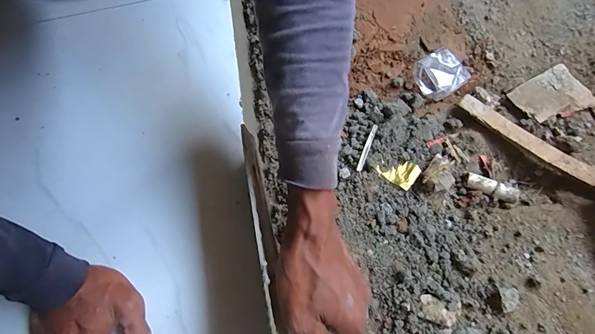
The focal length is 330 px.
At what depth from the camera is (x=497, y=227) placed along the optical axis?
41.7cm

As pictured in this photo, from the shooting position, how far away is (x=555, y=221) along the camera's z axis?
40.1 centimetres

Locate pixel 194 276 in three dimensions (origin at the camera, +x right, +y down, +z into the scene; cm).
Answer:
(-12.1, 12.8, 38.7)

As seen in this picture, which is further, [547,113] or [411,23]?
[411,23]

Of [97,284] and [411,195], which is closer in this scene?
[97,284]

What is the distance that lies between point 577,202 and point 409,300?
0.765 ft

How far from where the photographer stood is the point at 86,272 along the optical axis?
358 millimetres

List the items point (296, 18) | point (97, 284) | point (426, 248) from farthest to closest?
point (426, 248) → point (97, 284) → point (296, 18)

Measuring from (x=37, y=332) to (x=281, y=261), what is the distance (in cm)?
28.4

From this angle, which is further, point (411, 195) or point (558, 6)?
point (558, 6)

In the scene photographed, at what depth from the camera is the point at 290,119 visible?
0.878ft

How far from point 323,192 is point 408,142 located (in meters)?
0.239

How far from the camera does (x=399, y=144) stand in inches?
18.23

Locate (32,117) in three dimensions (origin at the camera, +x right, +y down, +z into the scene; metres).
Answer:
(-0.363, -0.068, 0.451)

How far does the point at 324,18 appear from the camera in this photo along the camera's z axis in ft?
0.815

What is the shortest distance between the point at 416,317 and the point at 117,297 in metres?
0.330

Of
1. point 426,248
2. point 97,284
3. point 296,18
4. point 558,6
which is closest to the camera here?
point 296,18

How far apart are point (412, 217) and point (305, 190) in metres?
0.214

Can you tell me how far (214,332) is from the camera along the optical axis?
14.50 inches

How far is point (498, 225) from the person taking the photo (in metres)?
0.418

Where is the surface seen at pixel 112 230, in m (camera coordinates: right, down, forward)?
(-0.227, 0.078, 0.403)

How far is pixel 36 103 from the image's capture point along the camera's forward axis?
46.0cm

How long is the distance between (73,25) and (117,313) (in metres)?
0.422
